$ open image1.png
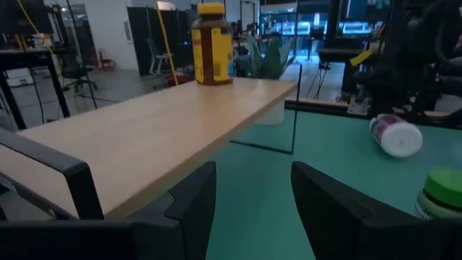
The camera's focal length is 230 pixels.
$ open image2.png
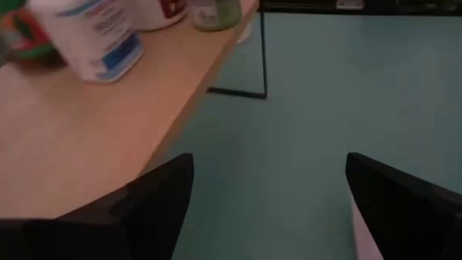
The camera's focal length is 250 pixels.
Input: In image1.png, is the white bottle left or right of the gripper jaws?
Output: Right
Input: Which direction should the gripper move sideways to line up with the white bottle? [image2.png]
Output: Left
